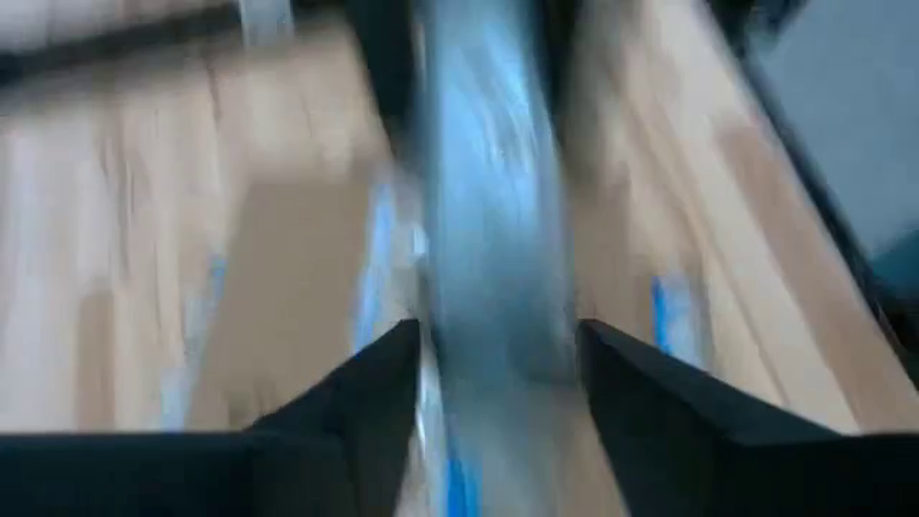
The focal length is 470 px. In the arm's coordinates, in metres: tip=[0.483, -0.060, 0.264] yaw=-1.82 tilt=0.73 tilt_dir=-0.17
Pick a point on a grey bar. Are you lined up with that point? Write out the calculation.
Grey bar: at (488, 273)
Going straight down, the gripper lands at: (505, 348)
Error right in the picture ≈ -0.004 m
Error up in the picture ≈ 0.019 m
Picture right, in the arm's axes = (cos(yaw), sin(yaw)) = (cos(-1.82), sin(-1.82)) = (-0.247, -0.969)
Picture up, in the arm's axes = (-sin(yaw), cos(yaw)) = (0.969, -0.247)
Move = error right × picture right + error up × picture up = -0.004 × (-0.247, -0.969) + 0.019 × (0.969, -0.247) = (0.019, -0.001) m
Goal = tip + move = (0.483, -0.060) + (0.019, -0.001) = (0.502, -0.061) m
Length of the move = √(0.019² + (-0.001)²) = 0.019 m
Lined up (within 0.02 m)? 0.019 < 0.02, so yes
